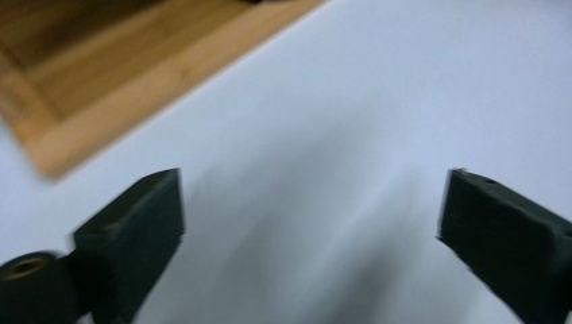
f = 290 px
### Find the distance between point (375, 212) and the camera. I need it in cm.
13.5

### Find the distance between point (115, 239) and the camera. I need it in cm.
6.0

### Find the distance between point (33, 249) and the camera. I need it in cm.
12.5

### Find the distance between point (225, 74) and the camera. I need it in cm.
17.2

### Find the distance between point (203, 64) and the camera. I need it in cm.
16.5

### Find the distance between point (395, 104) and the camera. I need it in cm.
16.4

